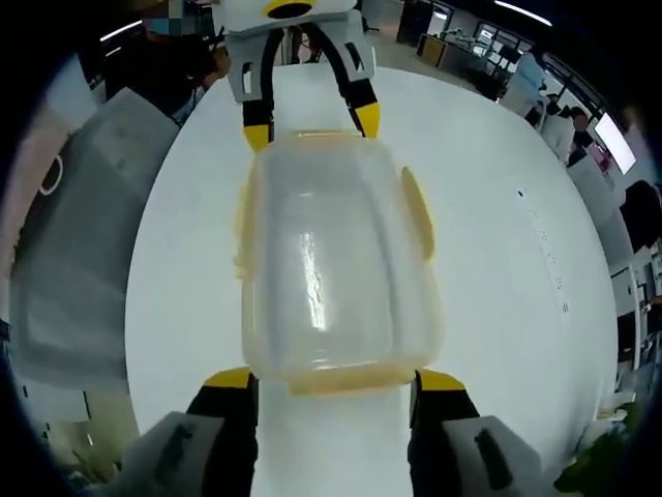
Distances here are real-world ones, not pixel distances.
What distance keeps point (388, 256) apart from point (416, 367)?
0.10 meters

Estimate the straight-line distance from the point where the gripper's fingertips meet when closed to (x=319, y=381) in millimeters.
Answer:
51

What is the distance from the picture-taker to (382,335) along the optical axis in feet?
0.56

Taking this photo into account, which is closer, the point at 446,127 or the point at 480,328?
the point at 480,328

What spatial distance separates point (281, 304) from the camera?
0.18 meters

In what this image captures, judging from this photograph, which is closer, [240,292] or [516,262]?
[240,292]

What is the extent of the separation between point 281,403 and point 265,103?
0.24 metres

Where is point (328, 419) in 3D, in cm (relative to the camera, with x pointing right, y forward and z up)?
(-0.3, 14.4, -12.3)

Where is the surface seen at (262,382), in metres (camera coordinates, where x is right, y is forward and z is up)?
(-0.056, 0.152, -0.094)

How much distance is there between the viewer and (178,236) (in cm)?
19.3

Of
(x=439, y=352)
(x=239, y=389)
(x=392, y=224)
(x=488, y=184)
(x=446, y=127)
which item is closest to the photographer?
(x=239, y=389)

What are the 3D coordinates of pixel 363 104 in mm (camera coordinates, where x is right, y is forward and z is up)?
(25, 141, 132)

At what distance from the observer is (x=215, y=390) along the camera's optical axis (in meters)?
0.07

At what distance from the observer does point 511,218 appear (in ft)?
0.77

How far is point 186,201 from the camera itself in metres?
0.21

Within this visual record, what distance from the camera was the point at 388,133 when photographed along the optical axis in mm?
272

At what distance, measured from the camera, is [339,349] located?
16.6 cm

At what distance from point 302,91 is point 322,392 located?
46.1 cm

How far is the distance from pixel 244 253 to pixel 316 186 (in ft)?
0.32

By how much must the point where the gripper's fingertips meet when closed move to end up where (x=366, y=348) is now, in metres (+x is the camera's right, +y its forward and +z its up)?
(0.016, 0.040, -0.012)

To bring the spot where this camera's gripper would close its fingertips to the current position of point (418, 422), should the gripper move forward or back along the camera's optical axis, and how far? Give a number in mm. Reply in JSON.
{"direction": "back", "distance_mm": 65}

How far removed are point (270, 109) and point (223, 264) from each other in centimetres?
14.3

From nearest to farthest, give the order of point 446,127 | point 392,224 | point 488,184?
1. point 392,224
2. point 488,184
3. point 446,127

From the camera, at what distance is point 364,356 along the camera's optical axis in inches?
6.50

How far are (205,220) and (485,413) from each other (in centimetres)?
35.9

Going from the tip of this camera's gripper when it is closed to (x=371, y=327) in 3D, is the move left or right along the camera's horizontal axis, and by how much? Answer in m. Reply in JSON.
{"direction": "right", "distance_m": 0.021}

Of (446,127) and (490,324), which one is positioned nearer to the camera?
(490,324)
